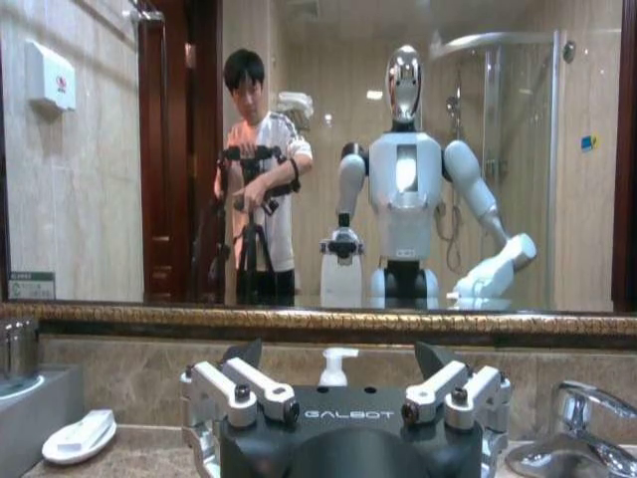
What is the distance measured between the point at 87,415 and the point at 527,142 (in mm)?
2579

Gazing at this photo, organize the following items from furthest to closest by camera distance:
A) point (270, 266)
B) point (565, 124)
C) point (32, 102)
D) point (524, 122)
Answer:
point (524, 122) > point (565, 124) > point (270, 266) > point (32, 102)

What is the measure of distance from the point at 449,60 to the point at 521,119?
581mm

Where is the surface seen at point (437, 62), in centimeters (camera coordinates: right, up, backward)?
(81.7, 94.4, -223.3)

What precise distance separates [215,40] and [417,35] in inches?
55.53

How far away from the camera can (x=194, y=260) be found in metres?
1.82

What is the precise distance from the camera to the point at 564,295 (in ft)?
6.55

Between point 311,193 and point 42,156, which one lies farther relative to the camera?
point 311,193

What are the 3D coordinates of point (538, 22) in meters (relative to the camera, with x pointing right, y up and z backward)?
(1.458, 1.101, -2.126)

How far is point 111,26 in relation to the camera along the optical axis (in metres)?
1.01

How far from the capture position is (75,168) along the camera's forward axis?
0.89m

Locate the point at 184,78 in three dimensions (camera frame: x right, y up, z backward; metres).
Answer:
(-0.749, 0.685, -1.783)

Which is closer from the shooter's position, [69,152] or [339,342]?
[339,342]

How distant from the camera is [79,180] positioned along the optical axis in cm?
90.1

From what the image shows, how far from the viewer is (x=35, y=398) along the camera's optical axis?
0.51 meters

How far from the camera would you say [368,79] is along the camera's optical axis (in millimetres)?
2378

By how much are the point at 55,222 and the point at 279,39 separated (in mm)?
1650

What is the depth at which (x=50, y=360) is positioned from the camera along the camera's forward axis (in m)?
0.59

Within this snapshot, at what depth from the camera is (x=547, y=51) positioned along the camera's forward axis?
2003mm

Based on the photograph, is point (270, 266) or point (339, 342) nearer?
point (339, 342)

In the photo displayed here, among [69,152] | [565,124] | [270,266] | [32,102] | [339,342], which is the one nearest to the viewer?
[339,342]

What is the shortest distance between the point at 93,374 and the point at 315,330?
0.41 m

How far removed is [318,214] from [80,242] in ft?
5.21
